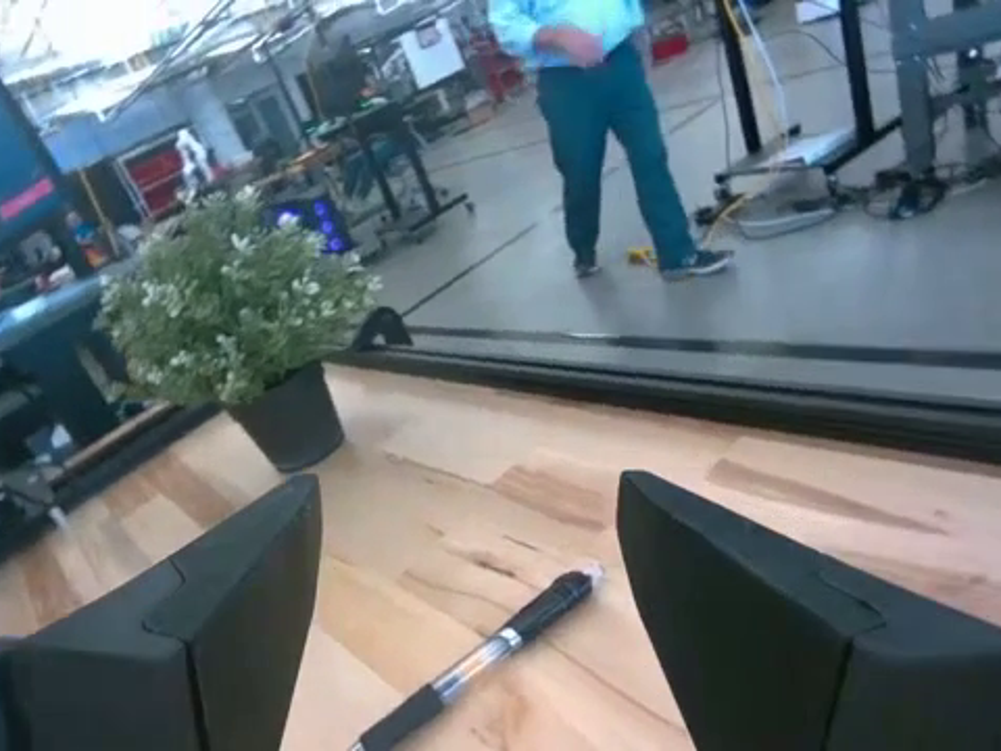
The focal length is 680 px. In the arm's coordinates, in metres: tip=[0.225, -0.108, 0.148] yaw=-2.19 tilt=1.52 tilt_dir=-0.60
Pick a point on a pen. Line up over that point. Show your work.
Pen: pixel (572, 587)
Going straight down, the gripper lands: below the picture
Offset right in the picture ≈ 0.010 m
Offset up in the picture ≈ 0.152 m
Picture right, in the arm's axes = (cos(yaw), sin(yaw)) = (cos(-2.19), sin(-2.19)) = (-0.580, -0.814)
Picture up, in the arm's axes = (-sin(yaw), cos(yaw)) = (0.814, -0.580)
Move = offset right * picture right + offset up * picture up = 0.010 * (-0.580, -0.814) + 0.152 * (0.814, -0.580) = (0.118, -0.096) m
New position = tip + move = (0.225, -0.108) + (0.118, -0.096) = (0.343, -0.204) m
Distance to move = sqrt(0.118^2 + (-0.096)^2) = 0.152 m
Lined up to begin with (within 0.02 m)? 0.152 >= 0.02, so no
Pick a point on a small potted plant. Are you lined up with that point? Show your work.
Small potted plant: pixel (232, 309)
Going straight down, the gripper lands: below the picture
Offset right in the picture ≈ -0.151 m
Offset up in the picture ≈ 0.360 m
Picture right, in the arm's axes = (cos(yaw), sin(yaw)) = (cos(-2.19), sin(-2.19)) = (-0.580, -0.814)
Picture up, in the arm's axes = (-sin(yaw), cos(yaw)) = (0.814, -0.580)
Move = offset right * picture right + offset up * picture up = -0.151 * (-0.580, -0.814) + 0.360 * (0.814, -0.580) = (0.381, -0.086) m
New position = tip + move = (0.225, -0.108) + (0.381, -0.086) = (0.606, -0.194) m
Distance to move = sqrt(0.381^2 + (-0.086)^2) = 0.391 m
Lined up (within 0.02 m)? 0.391 >= 0.02, so no
